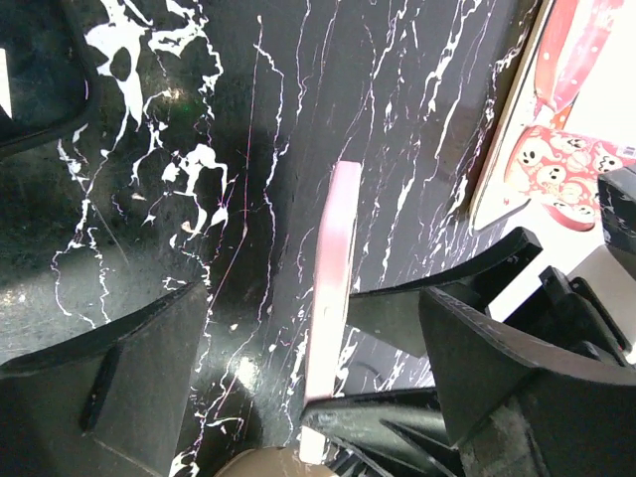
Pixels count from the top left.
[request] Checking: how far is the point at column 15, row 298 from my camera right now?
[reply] 12.9 cm
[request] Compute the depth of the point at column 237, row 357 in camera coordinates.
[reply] 23.7 cm
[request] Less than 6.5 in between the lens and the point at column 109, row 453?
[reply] yes
